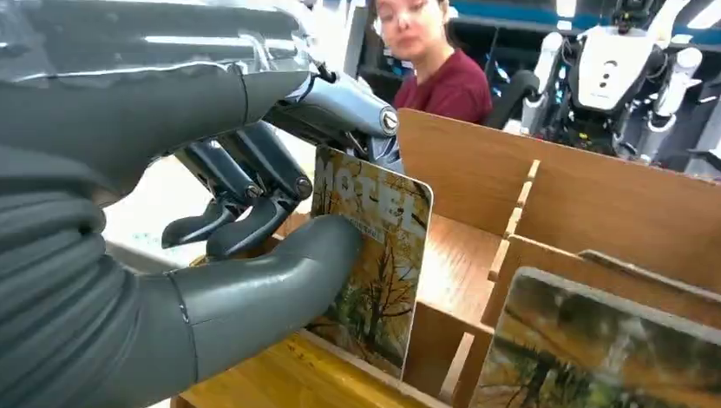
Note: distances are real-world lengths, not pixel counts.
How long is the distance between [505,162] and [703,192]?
0.10m

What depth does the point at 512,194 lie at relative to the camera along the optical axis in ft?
0.77

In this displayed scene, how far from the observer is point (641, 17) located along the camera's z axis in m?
1.52

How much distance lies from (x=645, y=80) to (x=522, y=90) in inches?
44.35

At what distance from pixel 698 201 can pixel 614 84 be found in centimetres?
176.0

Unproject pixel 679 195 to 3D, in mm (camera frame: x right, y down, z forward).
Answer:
(174, -5, 195)

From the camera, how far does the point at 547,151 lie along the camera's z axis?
0.22 metres

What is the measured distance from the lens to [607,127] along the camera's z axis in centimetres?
176.5

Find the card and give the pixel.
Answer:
(372, 257)

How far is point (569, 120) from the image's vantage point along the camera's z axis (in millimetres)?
1836

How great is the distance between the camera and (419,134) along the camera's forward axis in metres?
0.25

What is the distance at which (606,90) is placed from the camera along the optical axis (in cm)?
160.9

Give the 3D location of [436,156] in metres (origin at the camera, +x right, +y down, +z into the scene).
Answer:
(0.052, -0.032, 0.252)

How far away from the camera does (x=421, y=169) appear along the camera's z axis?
26.0 centimetres
